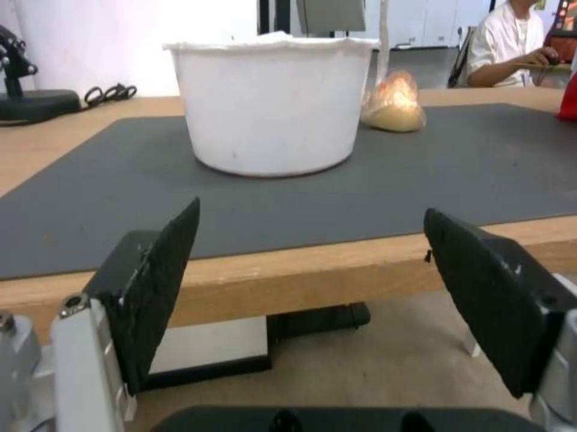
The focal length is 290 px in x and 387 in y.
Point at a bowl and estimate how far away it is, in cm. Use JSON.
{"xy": [270, 108], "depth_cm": 26.2}
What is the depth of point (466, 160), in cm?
34.0
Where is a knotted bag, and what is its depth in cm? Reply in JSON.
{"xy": [394, 104], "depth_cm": 42.0}
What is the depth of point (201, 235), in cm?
21.7
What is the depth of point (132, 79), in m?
0.715
